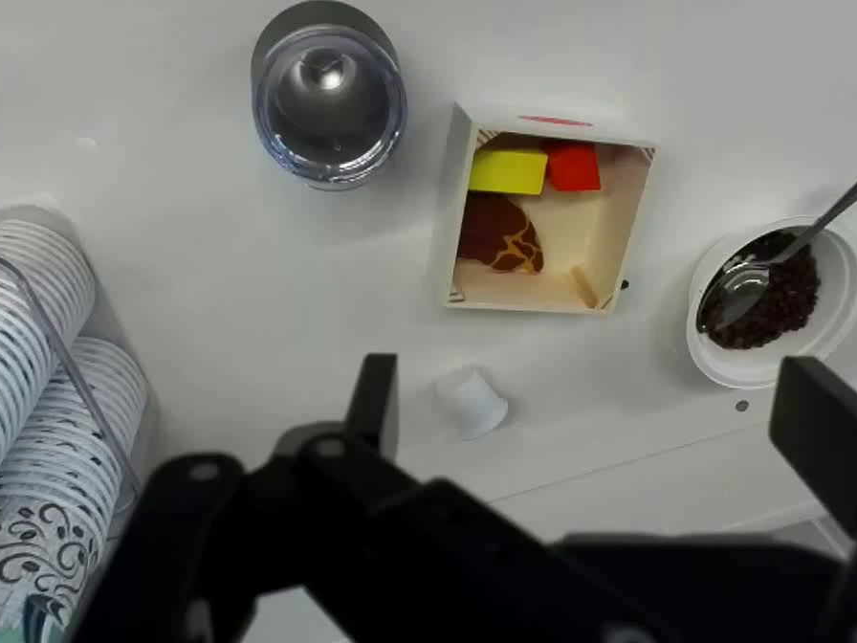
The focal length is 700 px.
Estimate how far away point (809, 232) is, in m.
0.566
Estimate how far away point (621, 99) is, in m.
0.510
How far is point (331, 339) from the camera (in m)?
0.561
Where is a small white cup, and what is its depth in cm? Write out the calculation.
Pixel: (471, 401)
Endpoints: (447, 372), (491, 430)
Size in the image = √((491 − 447)² + (430 − 372)²) = 73 px
Physical size ≈ 6.1 cm
Depth = focal length × physical size ÷ size in the image = 700 × 6.1 ÷ 73 = 58.5 cm
